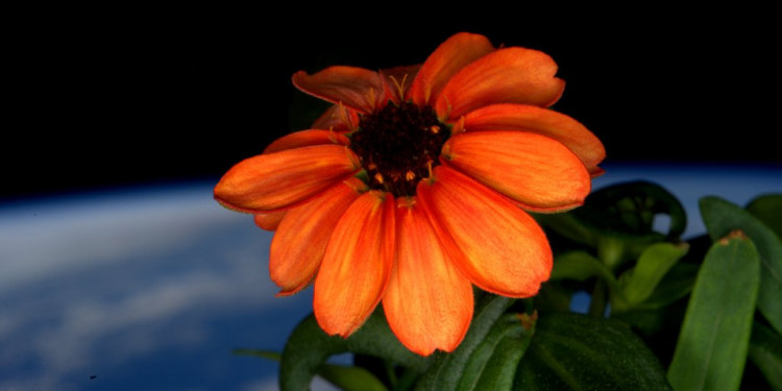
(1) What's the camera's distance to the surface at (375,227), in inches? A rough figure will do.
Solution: 7
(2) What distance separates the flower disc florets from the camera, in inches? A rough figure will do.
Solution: 7
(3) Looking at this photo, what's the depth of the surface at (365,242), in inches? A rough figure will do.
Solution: 7
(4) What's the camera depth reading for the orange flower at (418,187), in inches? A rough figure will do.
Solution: 7
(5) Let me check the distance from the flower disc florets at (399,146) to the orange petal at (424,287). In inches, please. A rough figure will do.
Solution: 1
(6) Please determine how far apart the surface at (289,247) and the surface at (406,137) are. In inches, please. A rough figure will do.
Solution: 1
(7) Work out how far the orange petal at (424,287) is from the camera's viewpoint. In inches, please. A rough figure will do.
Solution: 7
